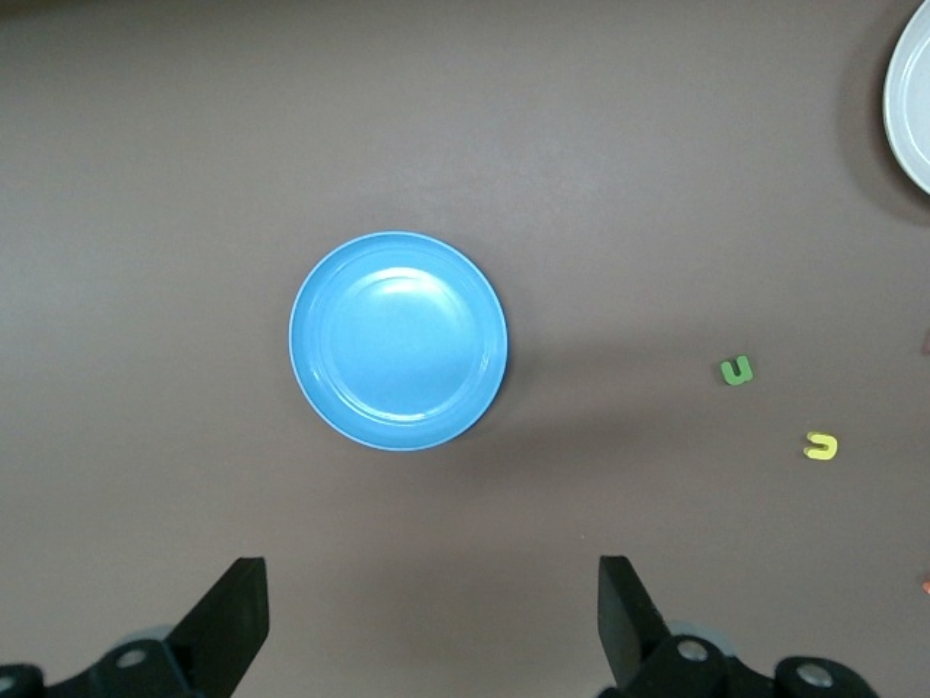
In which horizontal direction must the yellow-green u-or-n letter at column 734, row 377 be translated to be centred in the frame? left
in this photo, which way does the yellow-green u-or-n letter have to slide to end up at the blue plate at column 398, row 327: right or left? left
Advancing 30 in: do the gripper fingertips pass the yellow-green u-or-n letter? Yes
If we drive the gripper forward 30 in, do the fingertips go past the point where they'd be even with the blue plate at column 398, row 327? Yes
